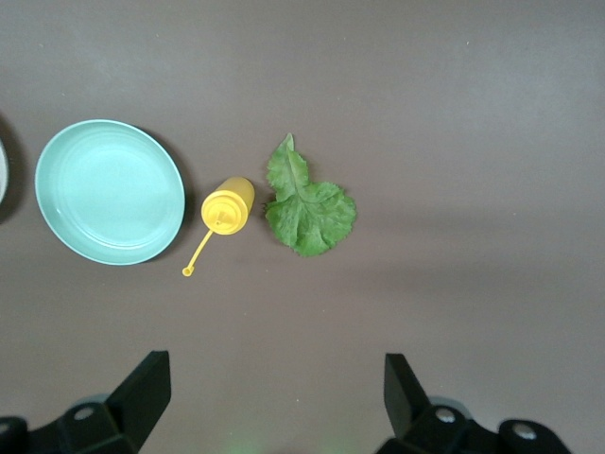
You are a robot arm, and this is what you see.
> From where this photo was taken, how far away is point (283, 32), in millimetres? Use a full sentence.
Along the camera's viewing axis, point (283, 32) is 461 millimetres out.
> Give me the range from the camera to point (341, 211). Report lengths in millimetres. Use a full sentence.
From where the picture was taken, point (341, 211) is about 514 millimetres away.
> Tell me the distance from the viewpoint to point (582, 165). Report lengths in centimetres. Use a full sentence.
Point (582, 165) has a depth from the camera of 50.6 centimetres.
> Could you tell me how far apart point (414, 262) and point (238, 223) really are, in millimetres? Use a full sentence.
The straight-line distance between point (414, 262) and point (238, 223) is 290 millimetres.
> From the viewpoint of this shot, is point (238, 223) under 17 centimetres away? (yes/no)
No
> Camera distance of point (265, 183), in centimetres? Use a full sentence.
Point (265, 183) has a depth from the camera of 51.2 centimetres.
